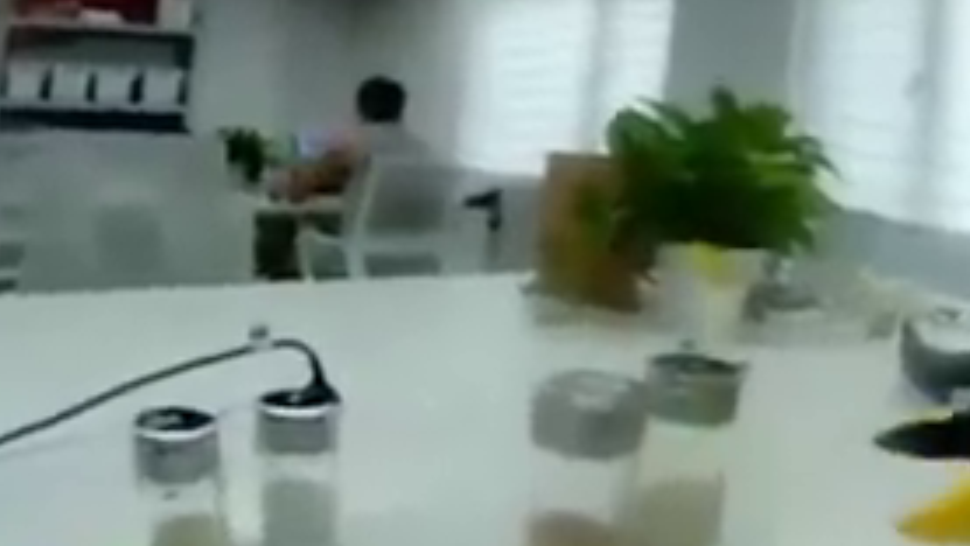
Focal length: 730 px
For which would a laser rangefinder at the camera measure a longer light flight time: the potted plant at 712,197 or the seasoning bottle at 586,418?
the potted plant

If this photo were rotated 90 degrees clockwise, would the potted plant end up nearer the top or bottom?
bottom

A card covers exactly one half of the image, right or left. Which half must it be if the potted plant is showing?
left

